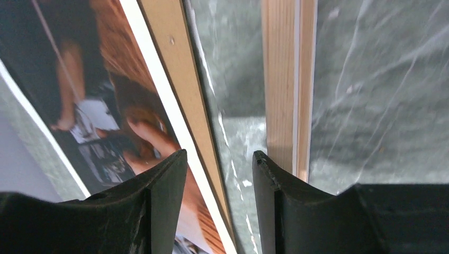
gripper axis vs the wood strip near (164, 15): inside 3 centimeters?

No

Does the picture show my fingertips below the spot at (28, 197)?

No

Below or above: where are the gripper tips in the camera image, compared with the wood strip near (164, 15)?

Below

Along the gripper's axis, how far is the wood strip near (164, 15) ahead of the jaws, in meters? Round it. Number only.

0.06

